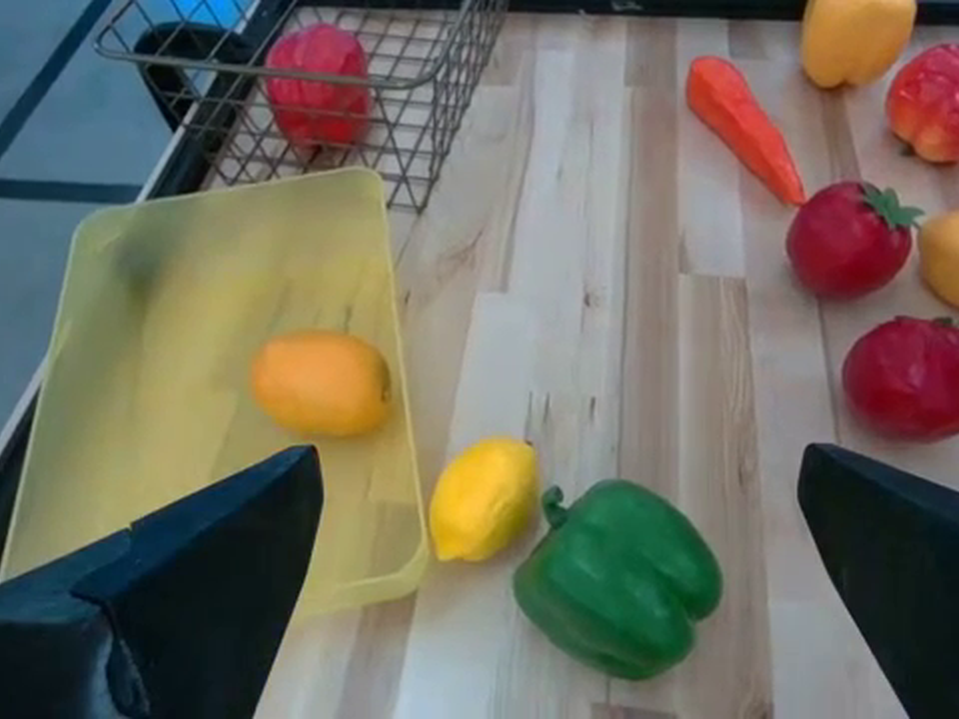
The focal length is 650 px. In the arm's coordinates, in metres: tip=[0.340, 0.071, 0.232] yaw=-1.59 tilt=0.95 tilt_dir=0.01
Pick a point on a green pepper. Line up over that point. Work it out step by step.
Green pepper: at (618, 580)
Spot straight below the gripper: (546, 689)
Gap right in the image ≈ 0.029 m
Gap up in the image ≈ 0.031 m
Image right, in the arm's axes = (cos(yaw), sin(yaw)) = (cos(-1.59), sin(-1.59)) = (-0.019, -1.000)
Image up, in the arm's axes = (-sin(yaw), cos(yaw)) = (1.000, -0.019)
Move = gap right × image right + gap up × image up = 0.029 × (-0.019, -1.000) + 0.031 × (1.000, -0.019) = (0.030, -0.030) m
Goal = tip + move = (0.340, 0.071) + (0.030, -0.030) = (0.370, 0.041) m
Length of the move = √(0.030² + (-0.030)²) = 0.042 m
Already lined up (within 0.02 m)? 0.042 ≥ 0.02, so no
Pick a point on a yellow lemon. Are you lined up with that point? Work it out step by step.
Yellow lemon: at (484, 492)
Spot straight below the gripper: (546, 689)
Gap right in the image ≈ -0.028 m
Gap up in the image ≈ 0.079 m
Image right, in the arm's axes = (cos(yaw), sin(yaw)) = (cos(-1.59), sin(-1.59)) = (-0.019, -1.000)
Image up, in the arm's axes = (-sin(yaw), cos(yaw)) = (1.000, -0.019)
Move = gap right × image right + gap up × image up = -0.028 × (-0.019, -1.000) + 0.079 × (1.000, -0.019) = (0.080, 0.026) m
Goal = tip + move = (0.340, 0.071) + (0.080, 0.026) = (0.420, 0.097) m
Length of the move = √(0.080² + 0.026²) = 0.084 m
Lined up (within 0.02 m)? 0.084 ≥ 0.02, so no
